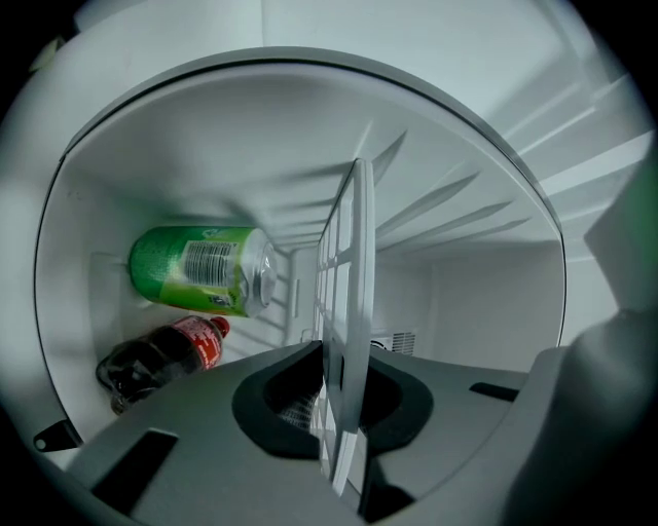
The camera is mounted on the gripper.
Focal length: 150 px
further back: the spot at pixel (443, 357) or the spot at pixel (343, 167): spot at pixel (443, 357)
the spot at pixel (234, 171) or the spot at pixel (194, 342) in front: spot at pixel (234, 171)
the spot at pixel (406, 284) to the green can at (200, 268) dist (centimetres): 27.0
